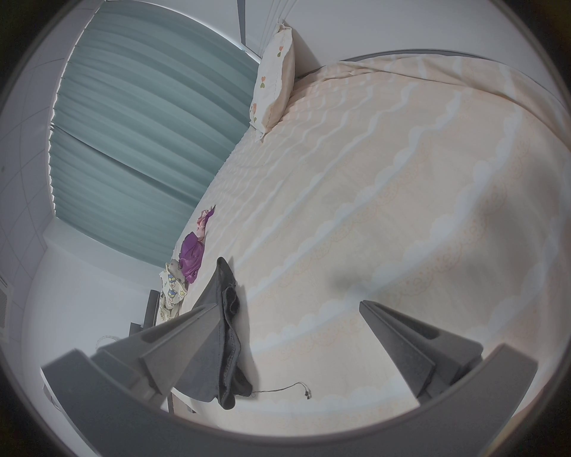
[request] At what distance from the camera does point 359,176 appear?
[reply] 15.9 cm.
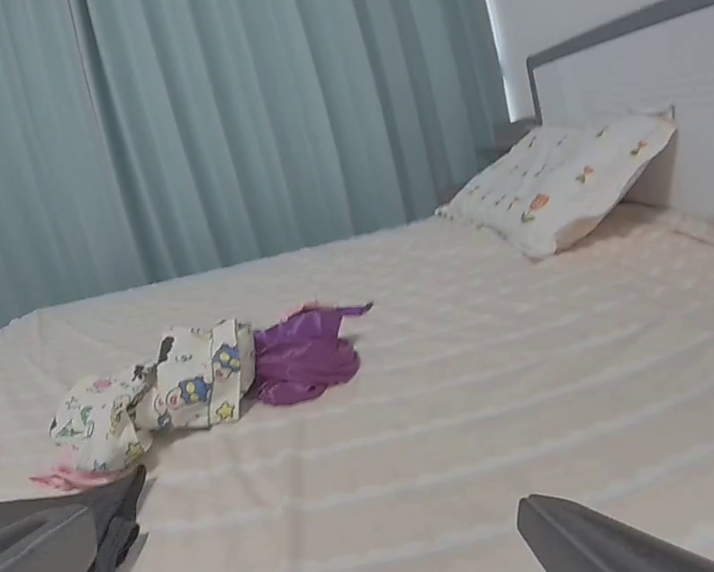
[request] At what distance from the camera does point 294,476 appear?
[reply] 44.3 cm.
